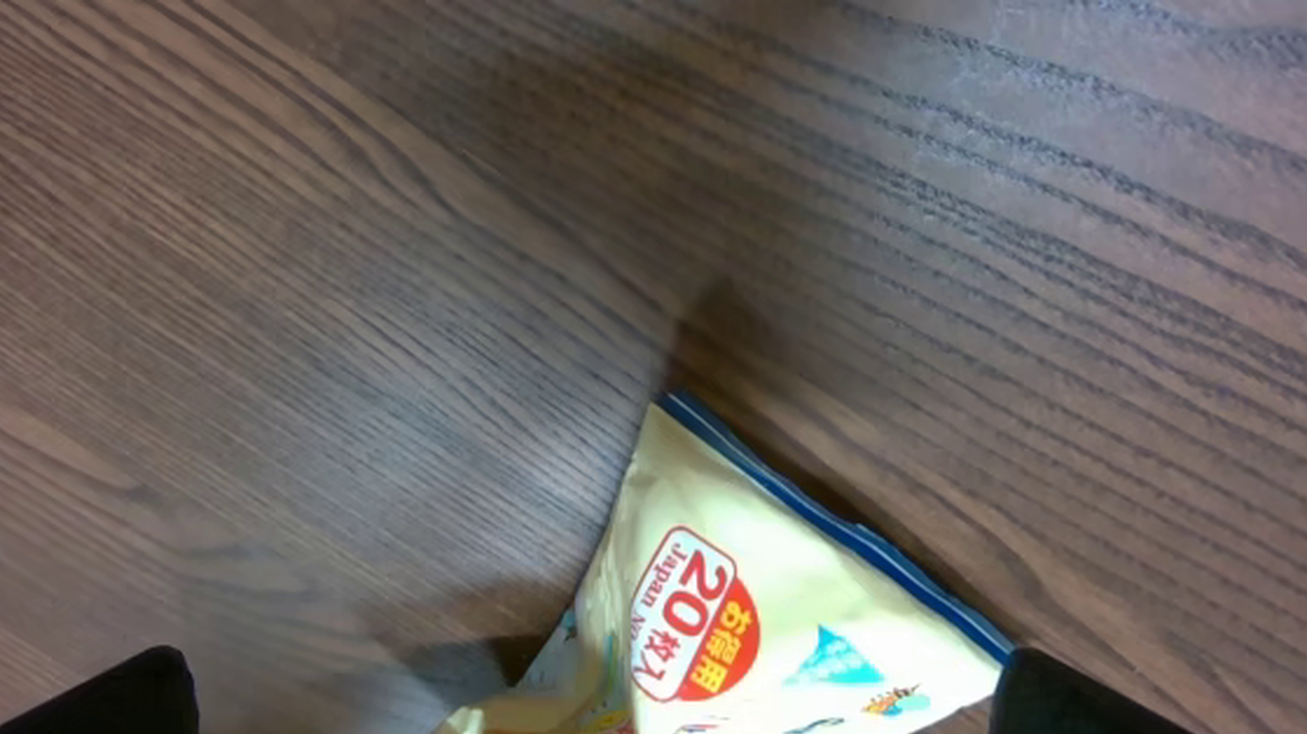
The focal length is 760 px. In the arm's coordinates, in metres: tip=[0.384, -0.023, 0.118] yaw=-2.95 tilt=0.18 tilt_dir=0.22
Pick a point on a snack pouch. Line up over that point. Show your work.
Snack pouch: at (758, 646)
Going straight down, the gripper lands at: (657, 348)
Error right in the image ~ 0.032 m
Error up in the image ~ -0.059 m
Image right, in the arm's axes = (cos(yaw), sin(yaw)) = (cos(-2.95), sin(-2.95)) = (-0.982, -0.190)
Image up, in the arm's axes = (-sin(yaw), cos(yaw)) = (0.190, -0.982)
Move = error right * image right + error up * image up = 0.032 * (-0.982, -0.190) + (-0.059) * (0.190, -0.982) = (-0.043, 0.052) m
Goal = tip + move = (0.384, -0.023) + (-0.043, 0.052) = (0.341, 0.029) m
Length of the move = sqrt((-0.043)**2 + 0.052**2) = 0.067 m
Lined up already (within 0.02 m)? 0.067 >= 0.02, so no
